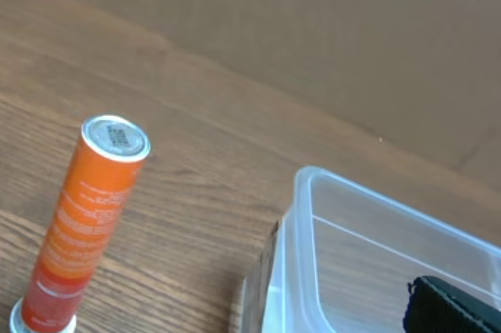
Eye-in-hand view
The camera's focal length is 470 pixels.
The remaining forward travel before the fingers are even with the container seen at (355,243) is 163 millimetres.
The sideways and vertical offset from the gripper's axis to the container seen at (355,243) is 109 millimetres to the right and 123 millimetres down.
